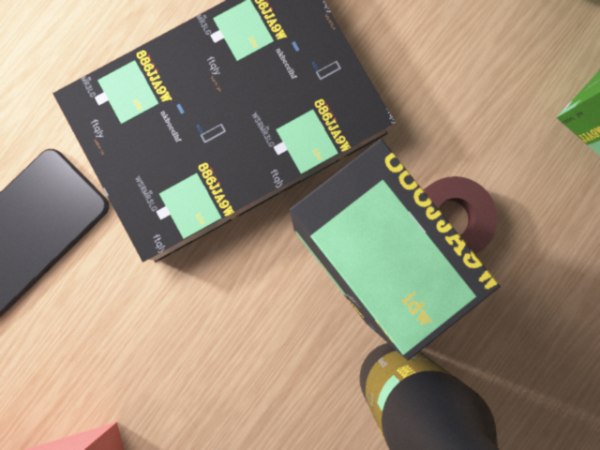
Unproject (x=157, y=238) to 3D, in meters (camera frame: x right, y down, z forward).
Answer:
(-0.111, 0.011, 0.392)

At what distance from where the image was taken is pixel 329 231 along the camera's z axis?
0.259 meters

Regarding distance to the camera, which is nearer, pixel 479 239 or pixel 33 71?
pixel 479 239

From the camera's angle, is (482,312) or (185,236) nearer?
(185,236)

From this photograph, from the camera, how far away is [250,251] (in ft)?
1.395

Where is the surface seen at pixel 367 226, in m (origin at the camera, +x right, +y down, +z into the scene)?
(0.034, 0.001, 0.259)

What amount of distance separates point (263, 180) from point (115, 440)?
0.238 m

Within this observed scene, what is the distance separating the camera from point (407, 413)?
0.269 meters

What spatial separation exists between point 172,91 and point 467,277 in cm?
27.0

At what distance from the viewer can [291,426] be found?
414mm

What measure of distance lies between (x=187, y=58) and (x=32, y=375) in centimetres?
28.9

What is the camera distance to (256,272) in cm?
42.4

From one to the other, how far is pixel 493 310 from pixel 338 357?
0.134 m

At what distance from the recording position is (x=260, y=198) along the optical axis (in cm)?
40.7

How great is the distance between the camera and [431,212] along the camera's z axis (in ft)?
0.853

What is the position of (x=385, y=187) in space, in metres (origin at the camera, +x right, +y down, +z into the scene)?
(0.044, -0.020, 0.261)

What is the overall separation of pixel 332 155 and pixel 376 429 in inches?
8.89

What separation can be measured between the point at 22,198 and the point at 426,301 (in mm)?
343

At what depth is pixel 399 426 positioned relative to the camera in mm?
270

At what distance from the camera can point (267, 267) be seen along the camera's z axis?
1.391 feet

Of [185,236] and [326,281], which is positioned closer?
[185,236]
